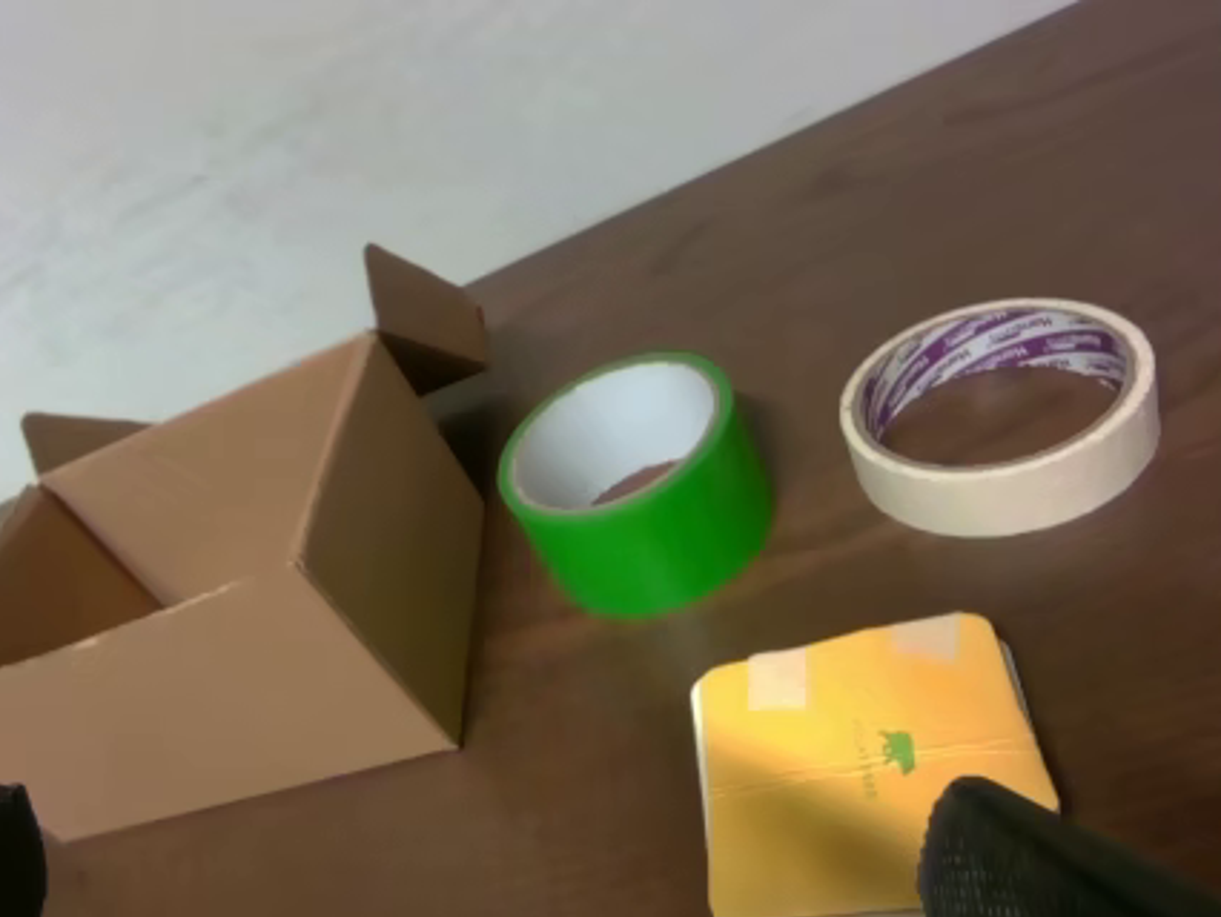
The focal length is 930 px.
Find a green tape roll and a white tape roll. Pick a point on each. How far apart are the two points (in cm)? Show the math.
Green tape roll: at (634, 505), depth ≈ 29.5 cm
White tape roll: at (996, 500), depth ≈ 27.2 cm
Offset in the image plane ≈ 10.3 cm
Depth offset = 29.5 - 27.2 = 2.3 cm
Distance = sqrt(offset in the image plane^2 + depth offset^2) = sqrt(10.3^2 + 2.3^2) = 10.6 cm
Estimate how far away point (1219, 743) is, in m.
0.211
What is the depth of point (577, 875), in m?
0.265
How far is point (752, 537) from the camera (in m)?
0.320
